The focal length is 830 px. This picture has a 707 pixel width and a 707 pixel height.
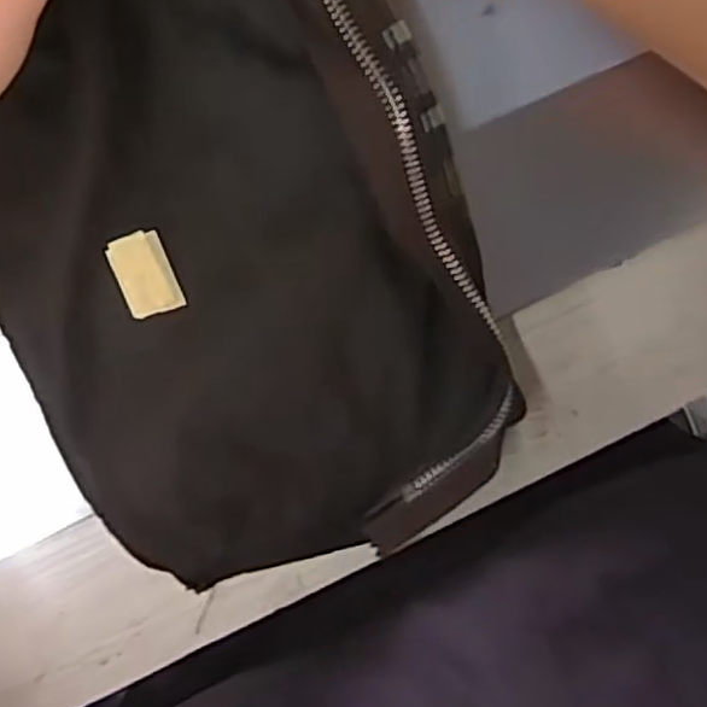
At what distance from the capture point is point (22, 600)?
12.06 inches

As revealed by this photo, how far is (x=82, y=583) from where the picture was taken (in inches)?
12.15

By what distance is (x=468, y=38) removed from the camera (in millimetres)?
283

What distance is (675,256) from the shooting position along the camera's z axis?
337 millimetres

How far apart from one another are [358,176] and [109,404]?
11.2cm

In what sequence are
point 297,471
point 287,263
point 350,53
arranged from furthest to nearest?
point 297,471
point 287,263
point 350,53

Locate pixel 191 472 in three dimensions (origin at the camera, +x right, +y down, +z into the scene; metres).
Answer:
(-0.056, 0.039, 0.283)

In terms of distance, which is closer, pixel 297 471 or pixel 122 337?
pixel 122 337

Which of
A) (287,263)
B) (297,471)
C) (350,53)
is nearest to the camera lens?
(350,53)

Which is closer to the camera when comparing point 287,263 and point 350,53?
point 350,53

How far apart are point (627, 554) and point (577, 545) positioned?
16 mm

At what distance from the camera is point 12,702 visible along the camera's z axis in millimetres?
317

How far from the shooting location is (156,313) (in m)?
0.274

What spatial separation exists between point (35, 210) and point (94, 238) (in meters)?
0.021

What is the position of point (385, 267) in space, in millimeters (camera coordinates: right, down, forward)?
(10, -29, 273)

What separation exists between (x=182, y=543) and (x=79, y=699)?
0.082 metres

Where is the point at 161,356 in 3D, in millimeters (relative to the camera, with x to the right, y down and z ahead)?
(-65, 1, 274)

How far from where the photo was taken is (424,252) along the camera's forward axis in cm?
27.4

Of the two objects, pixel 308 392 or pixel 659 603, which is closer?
pixel 659 603

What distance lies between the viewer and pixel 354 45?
0.243 metres

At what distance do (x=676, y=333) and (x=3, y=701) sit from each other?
11.56 inches

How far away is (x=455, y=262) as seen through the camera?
280 millimetres

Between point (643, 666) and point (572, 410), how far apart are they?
0.350 ft
